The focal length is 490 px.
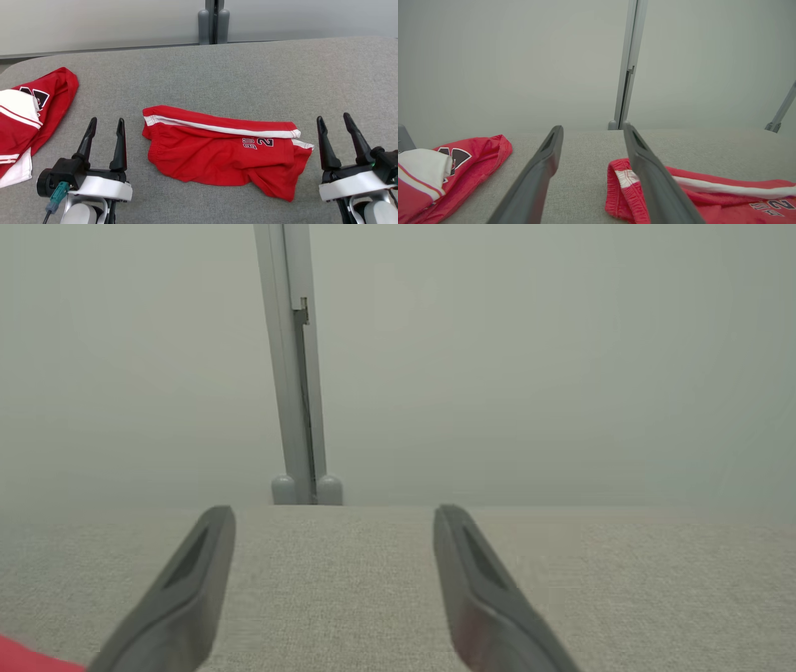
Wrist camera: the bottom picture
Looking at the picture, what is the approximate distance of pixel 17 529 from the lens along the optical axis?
1.246 ft

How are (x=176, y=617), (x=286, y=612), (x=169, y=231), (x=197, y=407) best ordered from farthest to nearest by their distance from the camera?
(x=197, y=407) > (x=169, y=231) > (x=286, y=612) > (x=176, y=617)

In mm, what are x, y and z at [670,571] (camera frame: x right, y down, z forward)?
(180, 83, 353)

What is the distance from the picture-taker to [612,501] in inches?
30.12

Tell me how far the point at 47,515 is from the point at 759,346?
836 mm

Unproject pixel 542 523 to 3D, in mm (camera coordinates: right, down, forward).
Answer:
(111, 61, 407)

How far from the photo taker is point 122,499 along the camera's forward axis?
0.76 meters

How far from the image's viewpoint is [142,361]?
67.9 cm

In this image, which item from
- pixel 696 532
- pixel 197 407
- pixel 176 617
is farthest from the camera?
pixel 197 407

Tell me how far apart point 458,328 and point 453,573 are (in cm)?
60.5

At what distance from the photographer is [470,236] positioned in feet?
2.05

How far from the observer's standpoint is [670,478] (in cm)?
75.2

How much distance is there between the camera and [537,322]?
66.6 cm

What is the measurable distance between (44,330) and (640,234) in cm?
79.9

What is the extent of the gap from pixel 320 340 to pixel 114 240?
0.995 feet

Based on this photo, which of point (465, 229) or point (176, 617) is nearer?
point (176, 617)

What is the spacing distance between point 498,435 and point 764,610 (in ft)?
1.42

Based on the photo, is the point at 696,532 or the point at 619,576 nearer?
the point at 619,576

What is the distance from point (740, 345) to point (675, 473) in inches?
7.13

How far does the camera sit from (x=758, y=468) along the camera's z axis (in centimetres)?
74.6

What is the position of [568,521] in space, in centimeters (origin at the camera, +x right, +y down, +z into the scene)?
(13.3, 5.9, 41.2)

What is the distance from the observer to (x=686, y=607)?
316 mm

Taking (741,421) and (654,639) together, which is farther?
(741,421)
